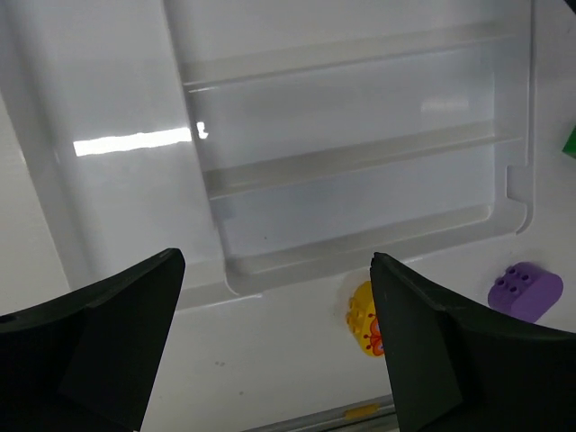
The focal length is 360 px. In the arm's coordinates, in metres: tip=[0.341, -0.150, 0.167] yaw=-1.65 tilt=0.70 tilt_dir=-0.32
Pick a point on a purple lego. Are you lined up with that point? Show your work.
Purple lego: at (528, 290)
Spot straight below the gripper: (245, 202)
Error right in the image ~ 0.266 m
Error up in the image ~ -0.086 m
Image right, in the arm's axes = (cos(yaw), sin(yaw)) = (cos(-1.65), sin(-1.65)) = (-0.079, -0.997)
Image up, in the arm's axes = (-sin(yaw), cos(yaw)) = (0.997, -0.079)
Move = error right * image right + error up * image up = 0.266 * (-0.079, -0.997) + (-0.086) * (0.997, -0.079) = (-0.107, -0.258) m
New position = tip + move = (0.341, -0.150) + (-0.107, -0.258) = (0.234, -0.408) m
Length of the move = sqrt((-0.107)**2 + (-0.258)**2) = 0.279 m
Lined up (within 0.02 m)? 0.279 >= 0.02, so no
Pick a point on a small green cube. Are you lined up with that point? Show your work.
Small green cube: at (569, 148)
Spot straight below the gripper: (245, 202)
Error right in the image ~ 0.311 m
Error up in the image ~ 0.047 m
Image right, in the arm's axes = (cos(yaw), sin(yaw)) = (cos(-1.65), sin(-1.65)) = (-0.079, -0.997)
Image up, in the arm's axes = (-sin(yaw), cos(yaw)) = (0.997, -0.079)
Move = error right * image right + error up * image up = 0.311 * (-0.079, -0.997) + 0.047 * (0.997, -0.079) = (0.022, -0.314) m
New position = tip + move = (0.341, -0.150) + (0.022, -0.314) = (0.363, -0.464) m
Length of the move = sqrt(0.022**2 + (-0.314)**2) = 0.315 m
Lined up (within 0.02 m)? 0.315 >= 0.02, so no
